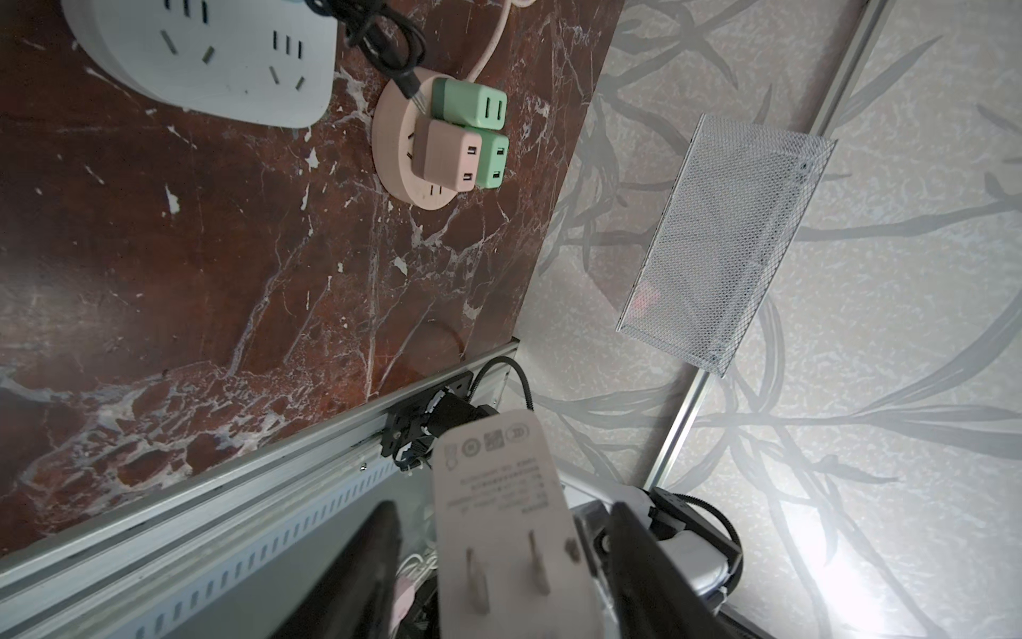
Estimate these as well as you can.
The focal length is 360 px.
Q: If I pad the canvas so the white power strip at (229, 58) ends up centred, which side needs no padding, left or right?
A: right
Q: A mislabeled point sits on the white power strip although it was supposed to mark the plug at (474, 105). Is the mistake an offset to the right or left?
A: left
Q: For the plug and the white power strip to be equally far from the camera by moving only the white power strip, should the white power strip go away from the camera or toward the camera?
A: away from the camera
